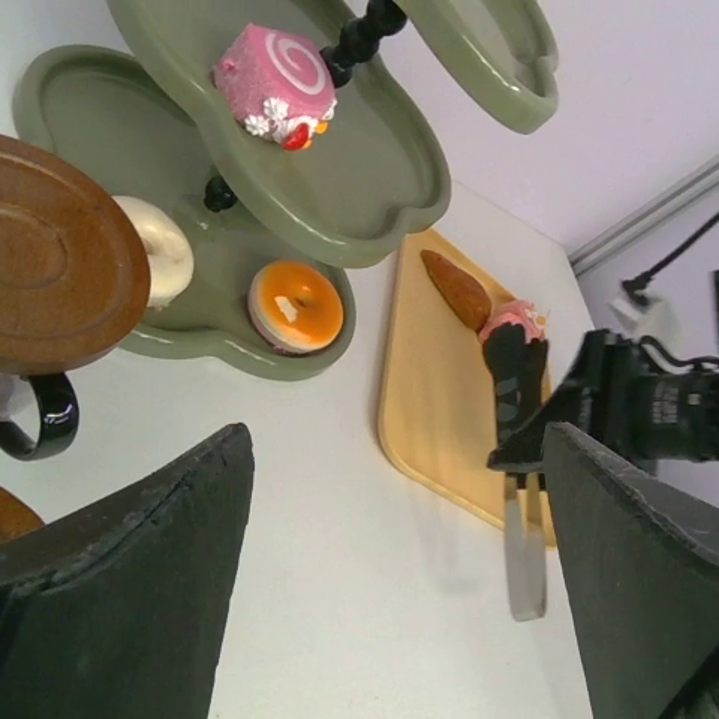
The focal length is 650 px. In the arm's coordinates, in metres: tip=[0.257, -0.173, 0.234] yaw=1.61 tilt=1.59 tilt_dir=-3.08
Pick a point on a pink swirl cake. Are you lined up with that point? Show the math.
Pink swirl cake: pixel (271, 75)
Where the gripper would land if it went straight down: (40, 658)
Error right in the picture ~ -0.032 m, after correcting for the viewing angle (in raw pixels, the point is right of the landing spot)
Error up in the picture ~ 0.231 m
Picture right, in the arm's axes = (cos(yaw), sin(yaw)) = (cos(1.61), sin(1.61)) = (-0.039, 0.999)
Picture up, in the arm's axes = (-sin(yaw), cos(yaw)) = (-0.999, -0.039)
Move = error right * picture right + error up * picture up = -0.032 * (-0.039, 0.999) + 0.231 * (-0.999, -0.039) = (-0.230, -0.041) m
Goal = tip + move = (0.257, -0.173) + (-0.230, -0.041) = (0.027, -0.214) m
Length of the move = sqrt((-0.230)**2 + (-0.041)**2) = 0.234 m
Lined up (within 0.02 m)? 0.234 >= 0.02, so no
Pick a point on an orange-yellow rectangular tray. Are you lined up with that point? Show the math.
Orange-yellow rectangular tray: pixel (435, 388)
Where the gripper would land if it went straight down: (40, 658)
Error right in the picture ~ 0.242 m
Error up in the picture ~ 0.276 m
Picture right, in the arm's axes = (cos(yaw), sin(yaw)) = (cos(1.61), sin(1.61)) = (-0.039, 0.999)
Picture up, in the arm's axes = (-sin(yaw), cos(yaw)) = (-0.999, -0.039)
Move = error right * picture right + error up * picture up = 0.242 * (-0.039, 0.999) + 0.276 * (-0.999, -0.039) = (-0.285, 0.231) m
Goal = tip + move = (0.257, -0.173) + (-0.285, 0.231) = (-0.028, 0.058) m
Length of the move = sqrt((-0.285)**2 + 0.231**2) = 0.367 m
Lined up (within 0.02 m)? 0.367 >= 0.02, so no
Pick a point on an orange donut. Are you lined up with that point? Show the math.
Orange donut: pixel (292, 298)
Where the gripper would land if it went straight down: (40, 658)
Error right in the picture ~ 0.071 m
Error up in the picture ~ 0.243 m
Picture right, in the arm's axes = (cos(yaw), sin(yaw)) = (cos(1.61), sin(1.61)) = (-0.039, 0.999)
Picture up, in the arm's axes = (-sin(yaw), cos(yaw)) = (-0.999, -0.039)
Move = error right * picture right + error up * picture up = 0.071 * (-0.039, 0.999) + 0.243 * (-0.999, -0.039) = (-0.246, 0.061) m
Goal = tip + move = (0.257, -0.173) + (-0.246, 0.061) = (0.011, -0.112) m
Length of the move = sqrt((-0.246)**2 + 0.061**2) = 0.253 m
Lined up (within 0.02 m)? 0.253 >= 0.02, so no
